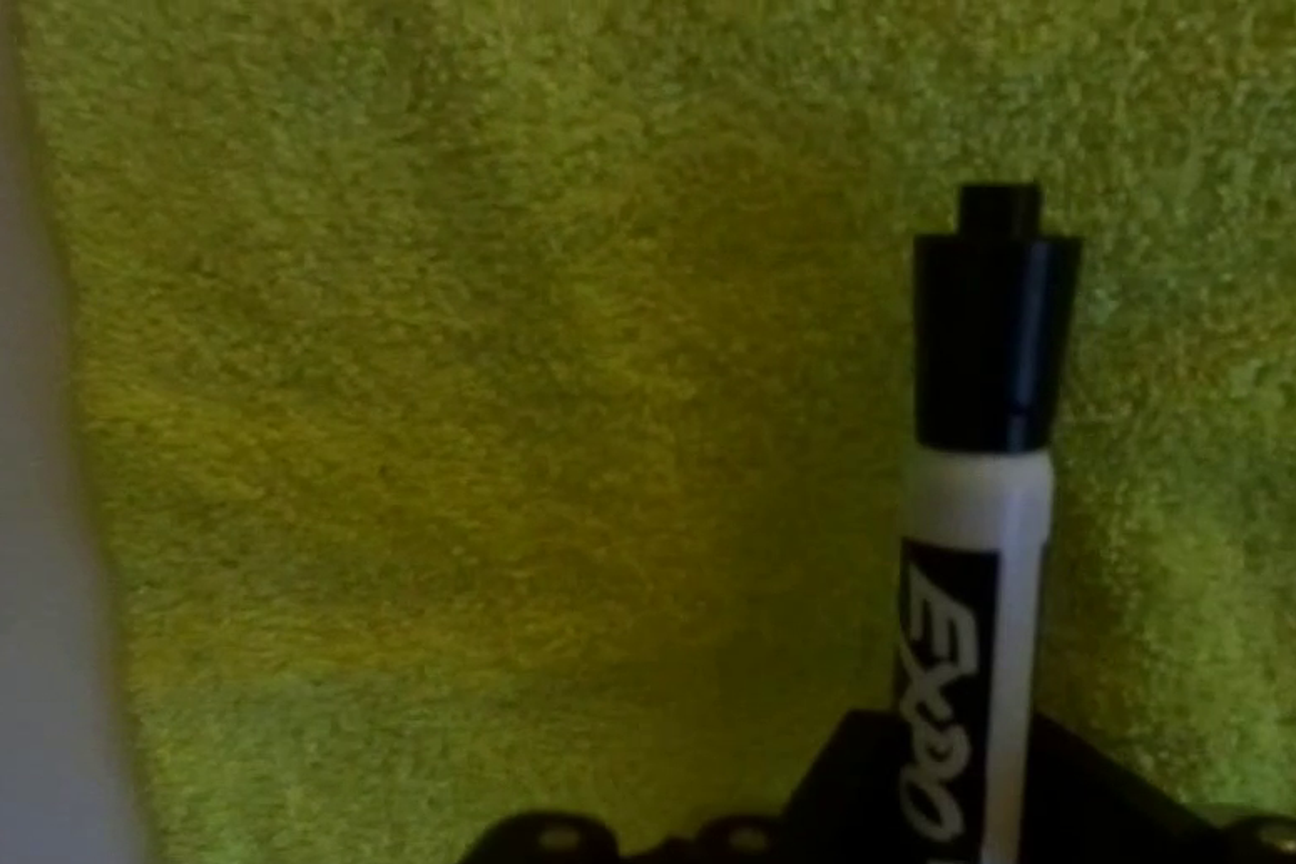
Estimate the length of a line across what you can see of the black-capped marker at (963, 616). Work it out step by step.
True span ≈ 1.5 cm
Endpoints: (898, 613), (1038, 620)
Span in pixels = √((1038 − 898)² + (620 − 613)²) = 140 px
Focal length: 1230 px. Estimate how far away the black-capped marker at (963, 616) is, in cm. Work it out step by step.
Depth = focal length × true span / span in pixels = 1230 × 1.5 / 140 = 13.2 cm
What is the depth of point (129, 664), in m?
0.22
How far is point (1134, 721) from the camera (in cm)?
16.5
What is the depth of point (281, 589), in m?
0.21
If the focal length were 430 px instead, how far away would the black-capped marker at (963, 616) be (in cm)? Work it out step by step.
Depth = focal length × true span / span in pixels = 430 × 1.5 / 140 = 4.6 cm
